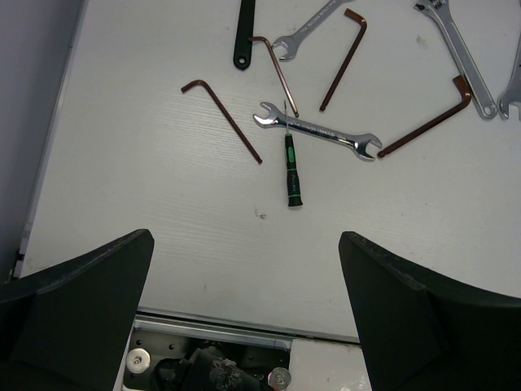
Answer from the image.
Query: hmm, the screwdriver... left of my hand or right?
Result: Right.
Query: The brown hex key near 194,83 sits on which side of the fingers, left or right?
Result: Left.
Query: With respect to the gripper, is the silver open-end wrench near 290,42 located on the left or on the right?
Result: Right.
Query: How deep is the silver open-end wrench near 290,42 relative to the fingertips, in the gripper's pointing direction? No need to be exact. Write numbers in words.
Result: Three hundred seventy-four millimetres.
